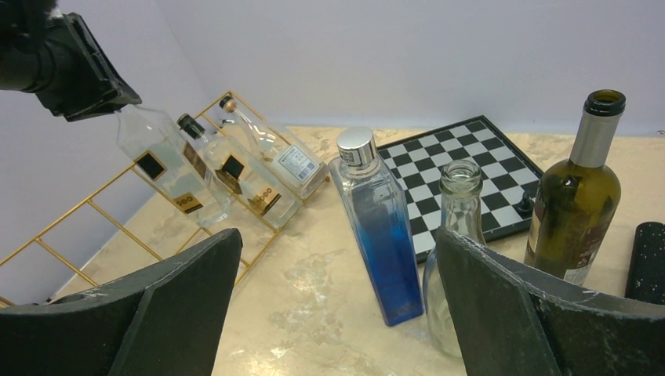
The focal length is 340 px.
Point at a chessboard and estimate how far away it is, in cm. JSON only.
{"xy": [470, 140], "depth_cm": 70.6}
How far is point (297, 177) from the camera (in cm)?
66.2
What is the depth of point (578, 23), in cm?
57.5
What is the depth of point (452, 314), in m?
0.126
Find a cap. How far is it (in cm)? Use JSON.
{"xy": [356, 146], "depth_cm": 29.5}
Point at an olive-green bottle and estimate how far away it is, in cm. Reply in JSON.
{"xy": [578, 195], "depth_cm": 33.7}
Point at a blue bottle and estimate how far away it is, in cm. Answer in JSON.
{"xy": [370, 191], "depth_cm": 31.3}
